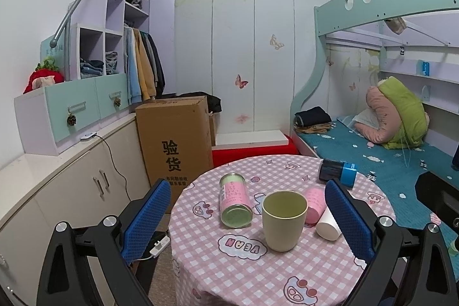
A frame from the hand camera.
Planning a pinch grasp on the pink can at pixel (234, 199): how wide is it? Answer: 6.2 cm
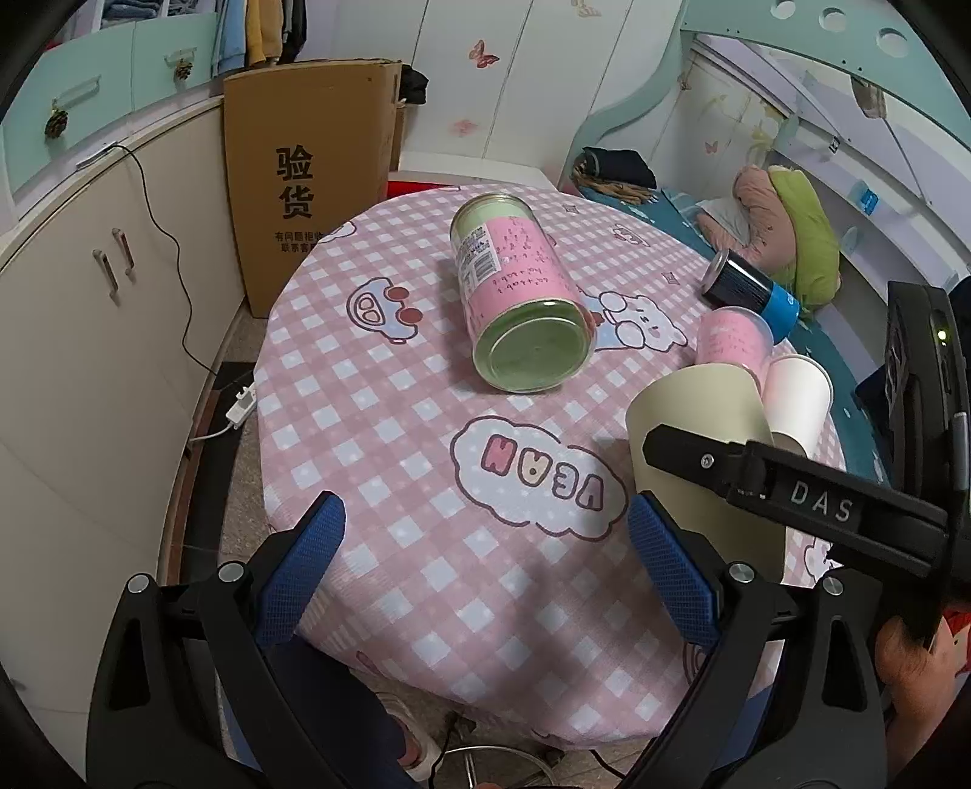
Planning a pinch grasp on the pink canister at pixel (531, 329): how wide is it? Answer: 6.0 cm
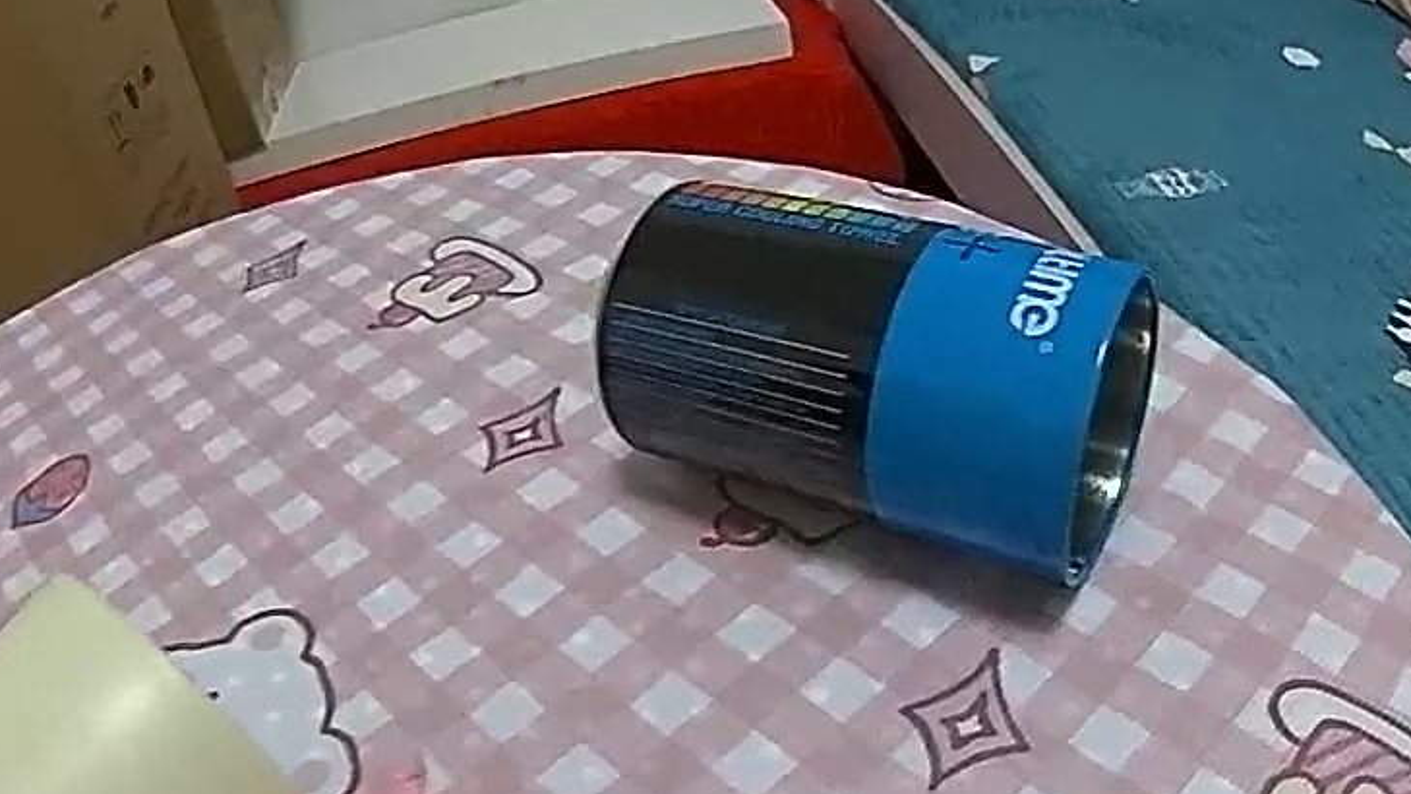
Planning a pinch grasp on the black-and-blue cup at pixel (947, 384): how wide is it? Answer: 5.9 cm
